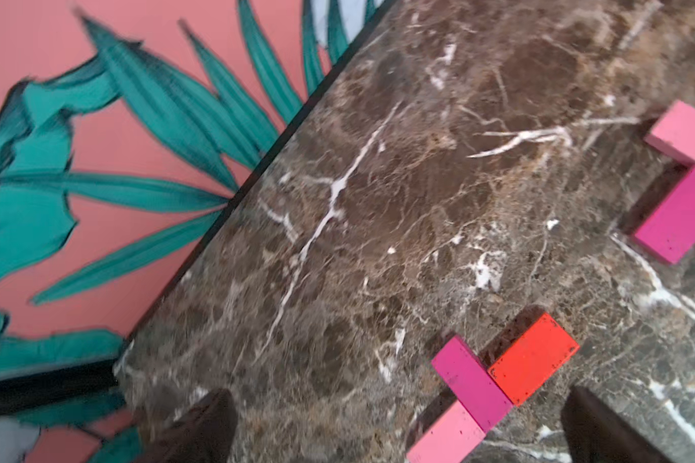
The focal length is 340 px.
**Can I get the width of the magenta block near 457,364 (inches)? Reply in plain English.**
Probably around 1.2 in.

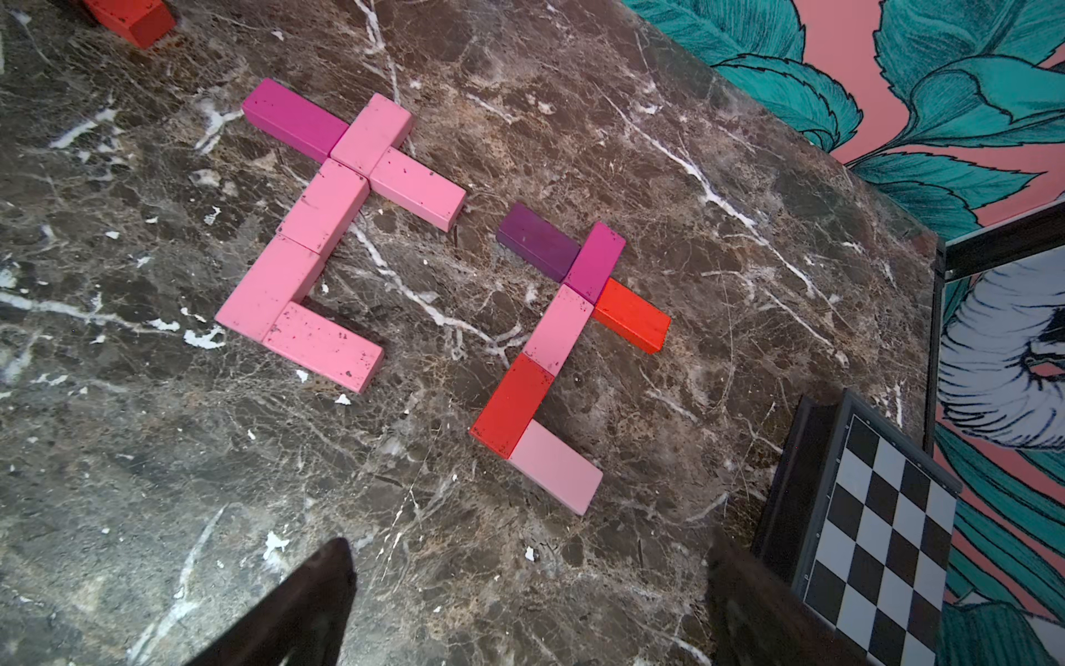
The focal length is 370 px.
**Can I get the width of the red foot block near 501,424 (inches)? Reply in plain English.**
Probably around 1.2 in.

